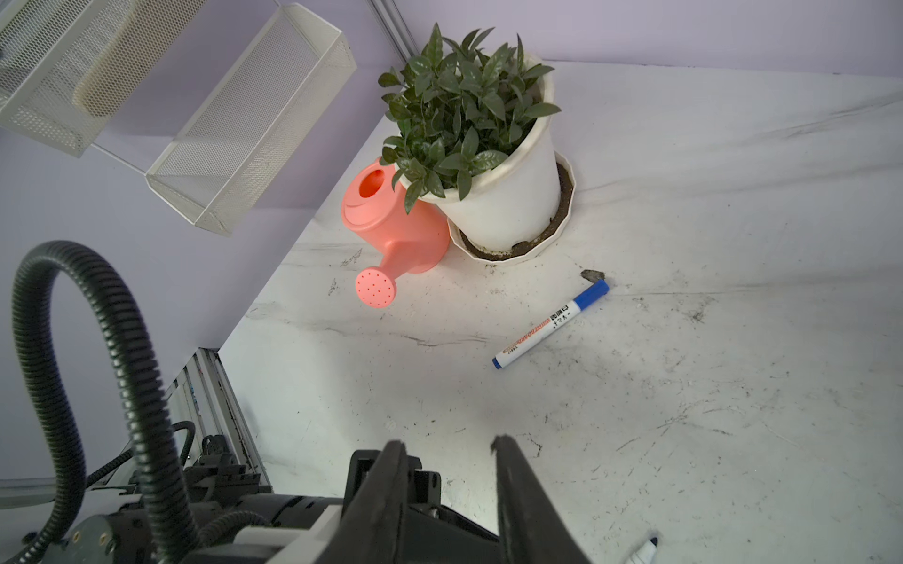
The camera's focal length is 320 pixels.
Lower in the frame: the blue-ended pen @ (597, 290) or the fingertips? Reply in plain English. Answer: In the frame, the fingertips appear lower than the blue-ended pen @ (597, 290).
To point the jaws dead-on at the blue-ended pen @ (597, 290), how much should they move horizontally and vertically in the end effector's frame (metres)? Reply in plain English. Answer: The alignment correction needed for the blue-ended pen @ (597, 290) in the gripper frame is 0.148 metres to the right and 0.065 metres down.
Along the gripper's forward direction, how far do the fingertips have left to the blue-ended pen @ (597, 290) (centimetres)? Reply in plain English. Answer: Along the gripper's pointing direction, the blue-ended pen @ (597, 290) lies ahead of the fingertips by 21.3 centimetres.
